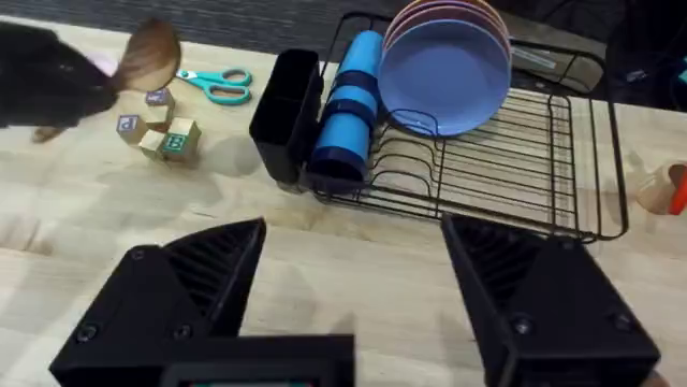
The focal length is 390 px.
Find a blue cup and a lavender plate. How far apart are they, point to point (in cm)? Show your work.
Blue cup: pixel (349, 97), depth ≈ 53.1 cm
Lavender plate: pixel (446, 70), depth ≈ 53.9 cm
Offset in the image plane ≈ 13.8 cm
Depth offset = 53.9 − 53.1 = 0.8 cm
Total distance = √(offset in the image plane² + depth offset²) = √(13.8² + 0.8²) = 13.8 cm
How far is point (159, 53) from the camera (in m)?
0.372
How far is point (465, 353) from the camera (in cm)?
47.0
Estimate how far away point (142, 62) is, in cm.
37.3
